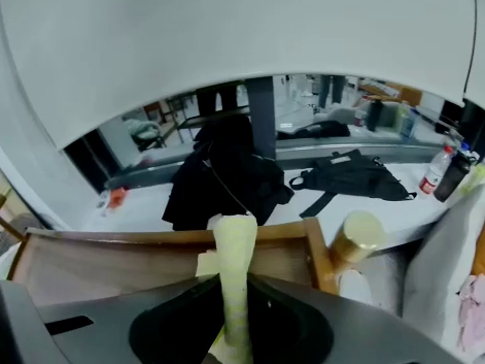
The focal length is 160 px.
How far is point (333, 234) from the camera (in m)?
0.408
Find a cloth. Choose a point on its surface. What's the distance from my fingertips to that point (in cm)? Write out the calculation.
Where the fingertips would meet: pixel (223, 273), depth ~ 10.7 cm
Cloth: pixel (223, 177), depth ~ 50.0 cm
Ahead = object depth - fingertip depth = 50.0 - 10.7 = 39.3 cm
Right of the fingertips ~ -2.3 cm
Down from the fingertips ~ -12.4 cm
Distance = sqrt(ahead**2 + right**2 + down**2) = sqrt(39.3**2 + (-2.3)**2 + (-12.4)**2) = 41.3 cm
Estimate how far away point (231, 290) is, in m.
0.088
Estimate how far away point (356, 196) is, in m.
0.469
